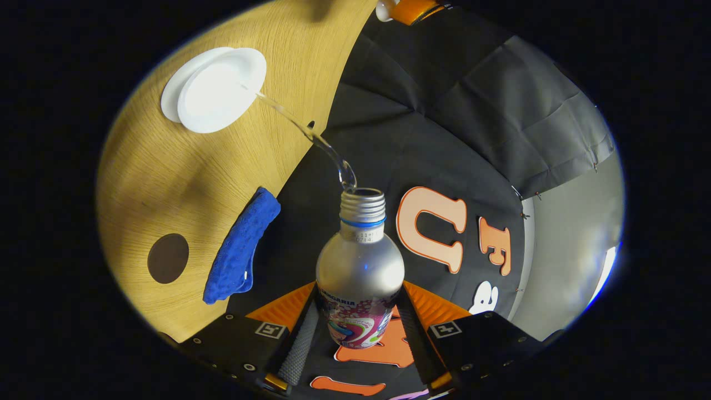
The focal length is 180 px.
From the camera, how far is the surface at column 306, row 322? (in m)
0.083 meters.
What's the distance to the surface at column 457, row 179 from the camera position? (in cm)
64.9 centimeters.
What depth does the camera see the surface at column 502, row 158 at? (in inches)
26.2 inches.
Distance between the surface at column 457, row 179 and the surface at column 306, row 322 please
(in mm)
748 millimeters.
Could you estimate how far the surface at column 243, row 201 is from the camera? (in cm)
31.4 centimeters.
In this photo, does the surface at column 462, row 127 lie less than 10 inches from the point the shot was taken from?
No.
